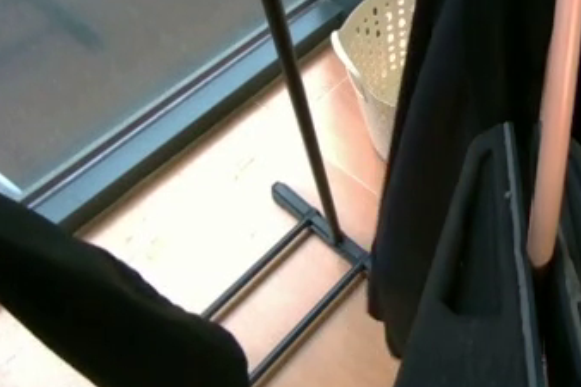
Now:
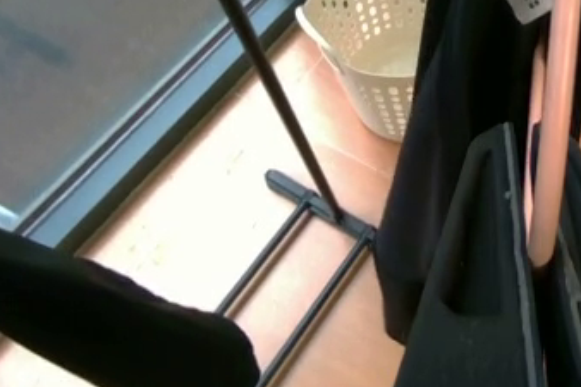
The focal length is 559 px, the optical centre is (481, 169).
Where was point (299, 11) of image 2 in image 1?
[335, 34]
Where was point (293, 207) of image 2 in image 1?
[294, 222]
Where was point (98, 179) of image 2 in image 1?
[108, 165]
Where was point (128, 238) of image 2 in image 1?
[126, 228]
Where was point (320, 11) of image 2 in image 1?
[353, 36]
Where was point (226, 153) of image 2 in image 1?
[237, 159]
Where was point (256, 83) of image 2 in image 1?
[280, 93]
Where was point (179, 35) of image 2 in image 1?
[212, 37]
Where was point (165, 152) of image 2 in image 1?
[178, 148]
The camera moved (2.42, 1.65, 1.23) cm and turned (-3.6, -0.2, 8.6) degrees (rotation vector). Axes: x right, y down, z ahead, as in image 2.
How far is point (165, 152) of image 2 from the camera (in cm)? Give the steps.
In image 1: (178, 148)
Lens distortion: small
Without the rotation = (178, 148) rotated by (3.6, 0.2, -8.6) degrees = (178, 158)
Shift in x = 178 - 165 = 13 px
Pixels from centre = 178 - 481 = -303 px
Depth = (focal length × move right - pixels from centre × move ahead) / shift = (559 × 2.42 - (-303) × 1.23) / 13 = (1352.78 - (-372.69)) / 13 = 1725.47 / 13 = 132.7 cm
